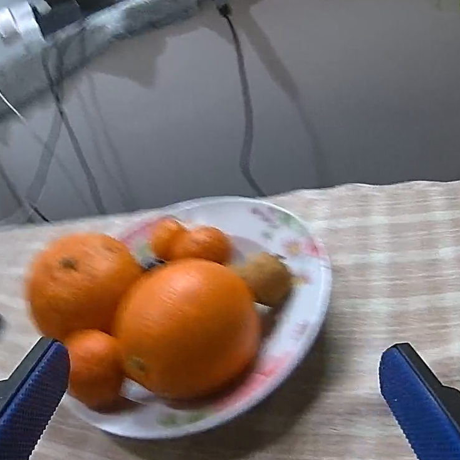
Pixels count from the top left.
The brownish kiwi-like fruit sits 21.0 cm from the camera.
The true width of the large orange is 6.9 cm.
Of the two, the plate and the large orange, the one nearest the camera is the large orange.
